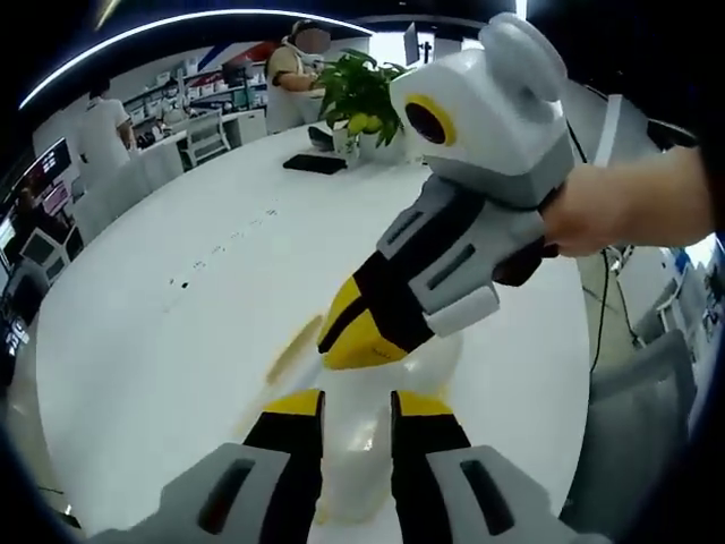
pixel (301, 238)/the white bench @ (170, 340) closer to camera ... the white bench @ (170, 340)
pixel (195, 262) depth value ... 0.324 m
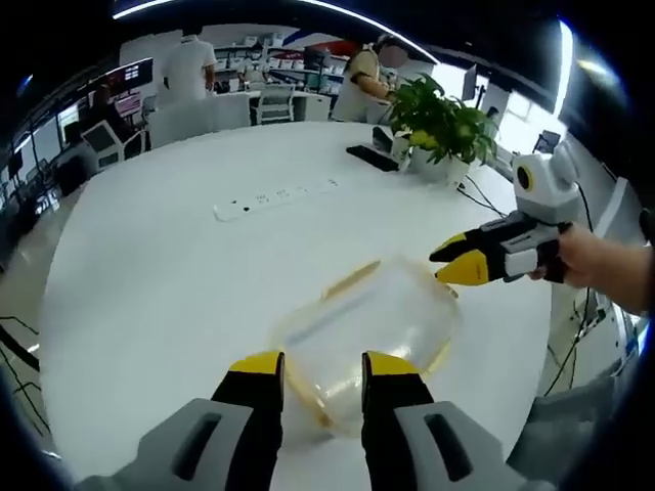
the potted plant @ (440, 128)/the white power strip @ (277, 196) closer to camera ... the white power strip
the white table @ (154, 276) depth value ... 0.234 m
